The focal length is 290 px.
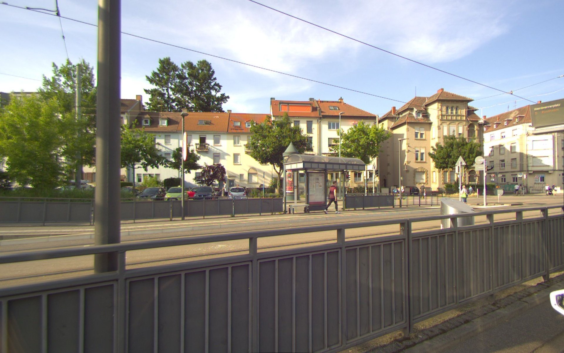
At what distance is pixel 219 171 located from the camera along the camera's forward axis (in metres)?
42.0

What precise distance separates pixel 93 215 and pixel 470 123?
196ft

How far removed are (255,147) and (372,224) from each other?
3018cm

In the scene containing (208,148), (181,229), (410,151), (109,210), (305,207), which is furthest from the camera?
(410,151)

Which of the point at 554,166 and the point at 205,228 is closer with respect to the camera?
the point at 205,228

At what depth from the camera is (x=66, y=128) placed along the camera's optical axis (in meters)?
24.2

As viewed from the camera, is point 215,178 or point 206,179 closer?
point 206,179

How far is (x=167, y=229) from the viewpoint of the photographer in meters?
9.79

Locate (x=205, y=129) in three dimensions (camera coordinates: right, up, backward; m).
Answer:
(-12.86, 7.69, -47.31)

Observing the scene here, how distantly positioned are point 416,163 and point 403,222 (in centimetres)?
4455

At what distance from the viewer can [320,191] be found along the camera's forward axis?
1684cm

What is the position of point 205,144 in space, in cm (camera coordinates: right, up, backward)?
(-1301, 533, -4756)

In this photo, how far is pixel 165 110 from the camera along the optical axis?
51236 millimetres

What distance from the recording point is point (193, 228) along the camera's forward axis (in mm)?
10134

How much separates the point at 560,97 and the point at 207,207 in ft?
41.6

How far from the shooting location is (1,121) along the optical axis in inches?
760

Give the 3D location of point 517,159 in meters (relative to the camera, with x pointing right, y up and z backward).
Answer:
(50.63, 4.06, -62.80)

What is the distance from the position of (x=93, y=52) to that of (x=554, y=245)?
566 centimetres

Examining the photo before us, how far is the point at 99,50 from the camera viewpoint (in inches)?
52.8

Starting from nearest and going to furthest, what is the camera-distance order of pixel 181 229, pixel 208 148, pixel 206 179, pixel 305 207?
pixel 181 229
pixel 305 207
pixel 206 179
pixel 208 148

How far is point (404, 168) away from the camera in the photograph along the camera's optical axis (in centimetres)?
5168

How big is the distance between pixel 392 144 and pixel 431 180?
383 inches

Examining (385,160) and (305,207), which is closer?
(305,207)
